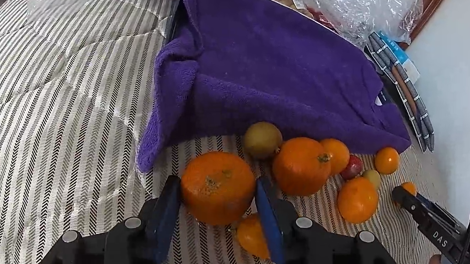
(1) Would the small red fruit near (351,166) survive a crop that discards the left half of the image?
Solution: yes
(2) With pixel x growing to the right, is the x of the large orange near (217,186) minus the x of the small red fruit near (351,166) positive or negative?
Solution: negative
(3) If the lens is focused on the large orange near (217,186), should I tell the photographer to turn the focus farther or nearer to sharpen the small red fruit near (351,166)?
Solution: farther
